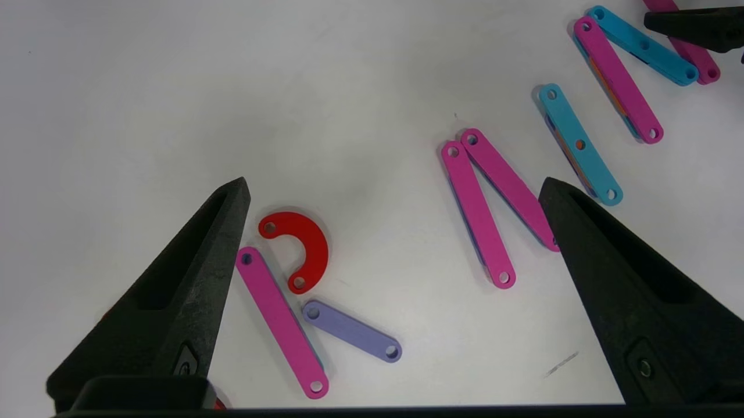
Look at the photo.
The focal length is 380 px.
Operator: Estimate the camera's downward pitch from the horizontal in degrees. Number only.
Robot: 84
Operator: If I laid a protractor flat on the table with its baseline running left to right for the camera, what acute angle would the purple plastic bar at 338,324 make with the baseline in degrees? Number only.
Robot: 28
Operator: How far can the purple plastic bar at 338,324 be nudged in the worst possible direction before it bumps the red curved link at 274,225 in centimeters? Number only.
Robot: 0.8
